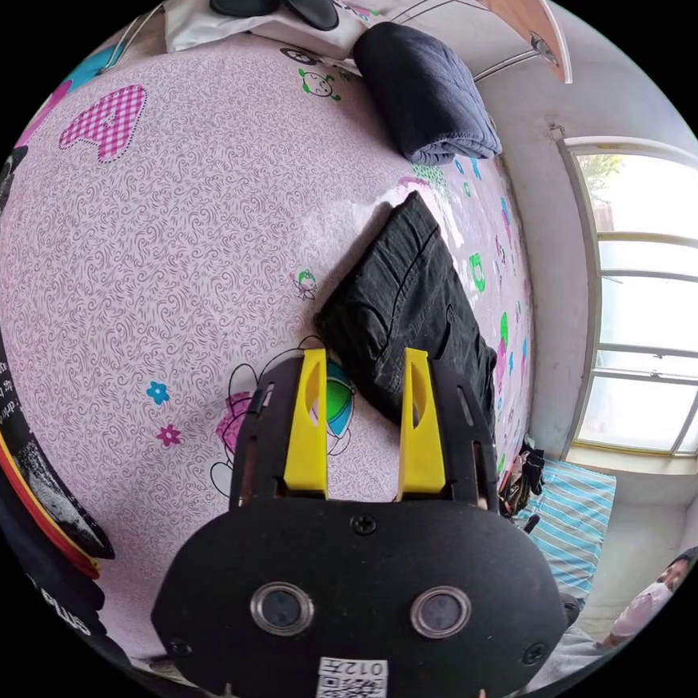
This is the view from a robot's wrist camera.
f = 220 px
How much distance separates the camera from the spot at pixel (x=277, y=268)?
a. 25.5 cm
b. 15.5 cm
b
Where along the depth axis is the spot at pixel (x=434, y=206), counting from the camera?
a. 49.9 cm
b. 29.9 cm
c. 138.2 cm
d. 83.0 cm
b
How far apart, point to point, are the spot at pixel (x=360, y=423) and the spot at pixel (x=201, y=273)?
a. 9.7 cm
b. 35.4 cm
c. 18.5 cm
c
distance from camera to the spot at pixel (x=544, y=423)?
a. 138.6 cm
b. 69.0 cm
a
